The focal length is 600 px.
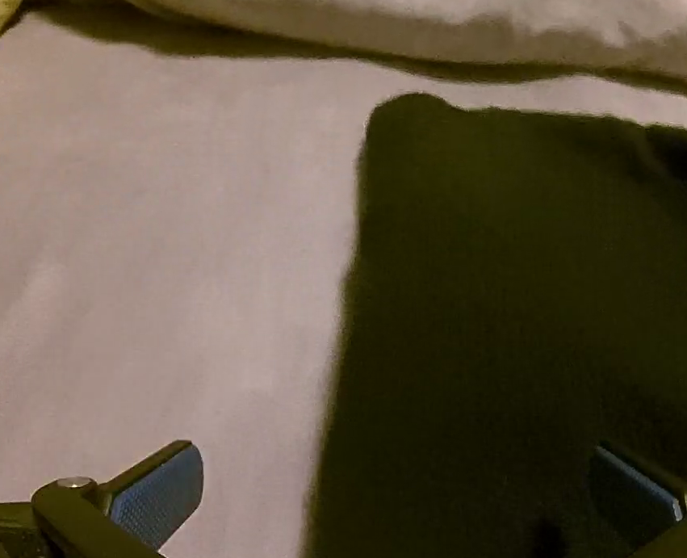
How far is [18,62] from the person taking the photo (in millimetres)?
449

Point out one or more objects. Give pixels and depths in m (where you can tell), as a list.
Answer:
- purple bed sheet (28, 267): 0.286 m
- folded black knit garment (553, 291)

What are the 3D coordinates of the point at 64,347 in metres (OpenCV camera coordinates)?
(-0.127, 0.030, 0.253)

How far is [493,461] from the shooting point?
17.0 centimetres

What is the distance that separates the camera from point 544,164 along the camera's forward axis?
0.927 ft

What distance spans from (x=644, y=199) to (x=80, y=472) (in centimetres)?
27.8

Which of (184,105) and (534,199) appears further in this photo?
(184,105)

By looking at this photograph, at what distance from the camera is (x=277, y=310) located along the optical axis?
276 mm

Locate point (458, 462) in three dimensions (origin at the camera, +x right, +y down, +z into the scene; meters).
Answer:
(0.034, 0.055, 0.172)

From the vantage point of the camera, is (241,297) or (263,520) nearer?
(263,520)

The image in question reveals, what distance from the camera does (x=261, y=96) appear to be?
40.7 cm

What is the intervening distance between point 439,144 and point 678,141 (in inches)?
5.16

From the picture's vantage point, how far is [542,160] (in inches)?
11.26

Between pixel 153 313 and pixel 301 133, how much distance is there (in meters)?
0.163

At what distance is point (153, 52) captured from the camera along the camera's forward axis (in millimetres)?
453

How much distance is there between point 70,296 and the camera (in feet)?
0.900

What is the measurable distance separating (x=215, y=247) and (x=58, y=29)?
0.358 meters

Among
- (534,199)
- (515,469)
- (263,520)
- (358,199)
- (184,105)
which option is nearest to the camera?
(515,469)
